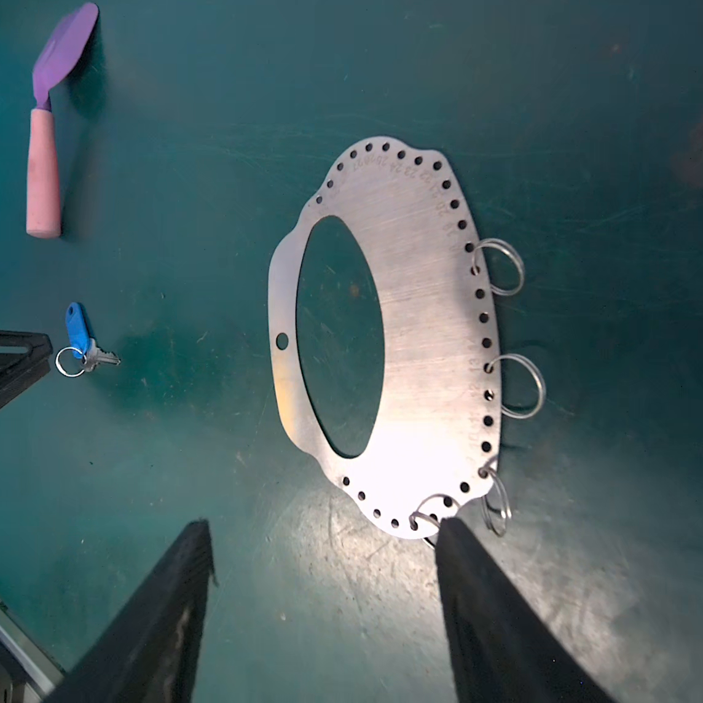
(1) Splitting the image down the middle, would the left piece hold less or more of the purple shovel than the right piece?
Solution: more
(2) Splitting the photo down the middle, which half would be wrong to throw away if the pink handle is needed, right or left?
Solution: left
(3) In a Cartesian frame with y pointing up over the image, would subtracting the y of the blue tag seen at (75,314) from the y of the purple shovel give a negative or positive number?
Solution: positive
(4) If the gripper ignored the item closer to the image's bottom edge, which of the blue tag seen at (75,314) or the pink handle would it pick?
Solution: the pink handle
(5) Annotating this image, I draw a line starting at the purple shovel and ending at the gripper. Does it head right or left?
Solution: right
